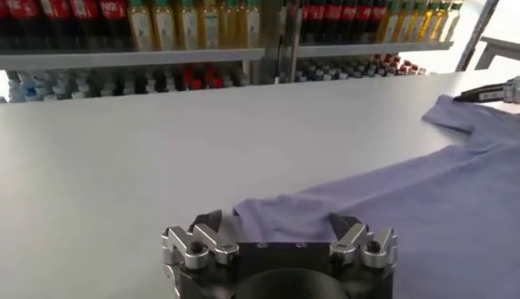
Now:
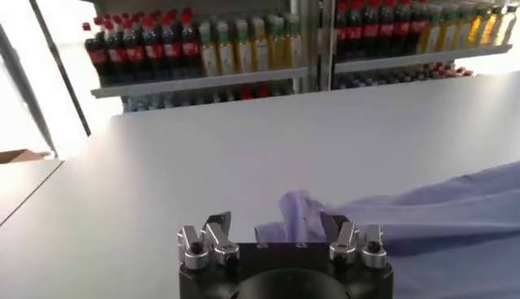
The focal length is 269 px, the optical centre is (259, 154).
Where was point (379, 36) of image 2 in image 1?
[342, 20]
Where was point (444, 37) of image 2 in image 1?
[400, 28]
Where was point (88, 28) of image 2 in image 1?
out of view
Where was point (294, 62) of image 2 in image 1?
[249, 42]
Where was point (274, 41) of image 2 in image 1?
[226, 12]
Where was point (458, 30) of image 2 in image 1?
[412, 22]
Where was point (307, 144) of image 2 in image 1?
[319, 168]
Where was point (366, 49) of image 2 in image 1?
[327, 32]
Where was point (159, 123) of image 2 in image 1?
[63, 126]
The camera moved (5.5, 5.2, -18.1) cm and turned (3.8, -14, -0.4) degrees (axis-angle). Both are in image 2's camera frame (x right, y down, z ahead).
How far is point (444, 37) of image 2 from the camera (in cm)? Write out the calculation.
In image 1: (400, 28)
Lens distortion: small
Corrected for the turn = (400, 28) rotated by (-3.8, 14, 0.4) degrees = (493, 30)
Shift in x = 493 - 444 = 49 px
Pixels from centre = 493 - 259 = 234 px
Depth = (focal length * move right - pixels from centre * move ahead) / shift = (269 * 5.5 - 234 * (-18.1)) / 49 = (1479.5 - (-4235.4)) / 49 = 5714.9 / 49 = 116.6 cm
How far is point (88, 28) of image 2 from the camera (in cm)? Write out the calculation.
In image 1: out of view, so can't triangulate
Depth by eye: about 99.0 cm
